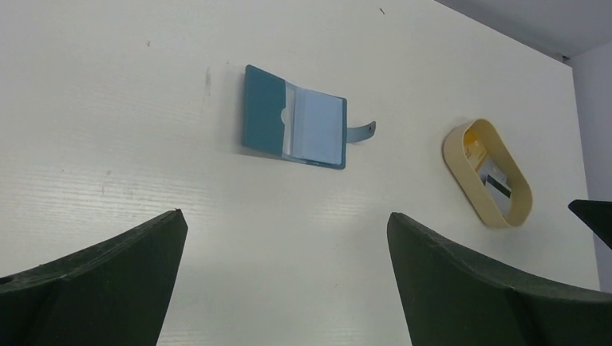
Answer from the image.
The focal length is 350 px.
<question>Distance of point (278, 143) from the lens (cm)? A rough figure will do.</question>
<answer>around 43 centimetres</answer>
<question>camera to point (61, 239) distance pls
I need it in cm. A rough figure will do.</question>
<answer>around 32 centimetres</answer>
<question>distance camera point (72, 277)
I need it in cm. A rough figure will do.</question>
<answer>around 8 centimetres</answer>
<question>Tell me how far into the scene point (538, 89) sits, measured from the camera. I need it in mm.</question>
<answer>around 756 millimetres</answer>
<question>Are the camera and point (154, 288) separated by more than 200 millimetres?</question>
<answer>no</answer>
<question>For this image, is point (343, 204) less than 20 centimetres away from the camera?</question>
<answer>no</answer>
